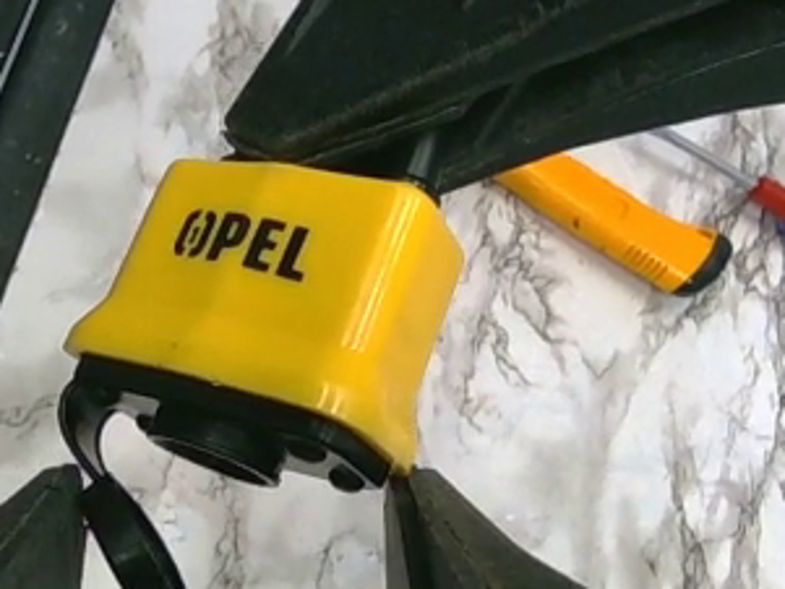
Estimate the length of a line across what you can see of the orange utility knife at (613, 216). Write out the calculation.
True size ~ 3.0 cm
Edge pixels: (597, 248), (627, 191)
Size in pixels = sqrt((627 - 597)**2 + (248 - 191)**2) = 64 px
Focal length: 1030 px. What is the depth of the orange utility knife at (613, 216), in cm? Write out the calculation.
Depth = focal length * true size / size in pixels = 1030 * 3.0 / 64 = 48.3 cm
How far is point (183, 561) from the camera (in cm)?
38.0
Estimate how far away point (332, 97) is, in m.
0.14
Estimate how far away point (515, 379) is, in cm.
44.0
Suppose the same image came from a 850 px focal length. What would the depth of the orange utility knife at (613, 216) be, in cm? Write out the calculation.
Depth = focal length * true size / size in pixels = 850 * 3.0 / 64 = 39.8 cm
